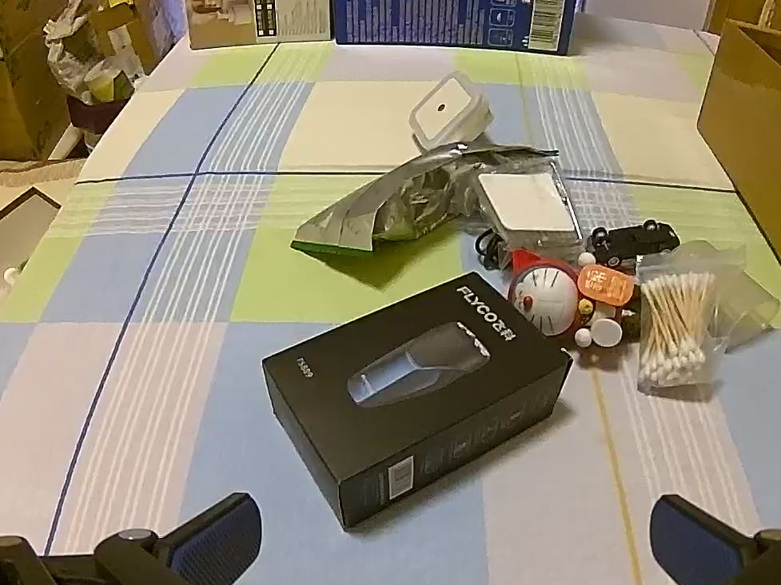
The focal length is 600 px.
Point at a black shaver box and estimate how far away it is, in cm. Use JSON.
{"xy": [416, 399], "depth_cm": 27.1}
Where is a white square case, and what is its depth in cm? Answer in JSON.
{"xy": [529, 208], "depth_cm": 38.5}
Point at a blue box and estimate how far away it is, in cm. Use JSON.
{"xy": [453, 11], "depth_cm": 61.8}
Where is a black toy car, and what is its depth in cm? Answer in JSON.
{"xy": [637, 240], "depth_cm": 40.3}
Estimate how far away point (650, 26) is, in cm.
77.8
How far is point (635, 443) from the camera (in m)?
0.315
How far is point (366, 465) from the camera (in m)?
0.247
